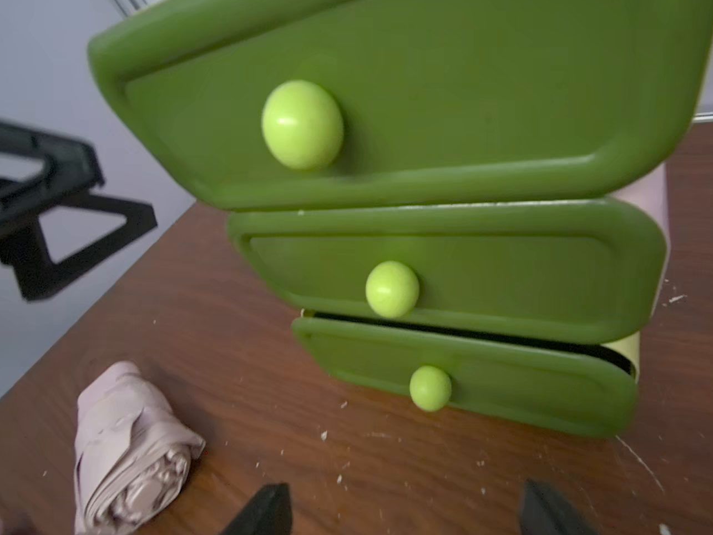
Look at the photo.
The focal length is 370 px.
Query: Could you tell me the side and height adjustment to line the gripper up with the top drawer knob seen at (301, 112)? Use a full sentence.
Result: Aiming the tool tip at the top drawer knob seen at (301, 112) without moving forward requires 2.5 cm to the left and 8.3 cm up.
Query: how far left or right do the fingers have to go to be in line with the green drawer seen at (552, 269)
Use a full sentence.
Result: For the fingers to line up with the green drawer seen at (552, 269), the hand should shift 6.0 cm to the right.
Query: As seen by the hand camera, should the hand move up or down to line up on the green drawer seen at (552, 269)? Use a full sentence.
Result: To be aimed dead at the green drawer seen at (552, 269), I should move in my camera view up.
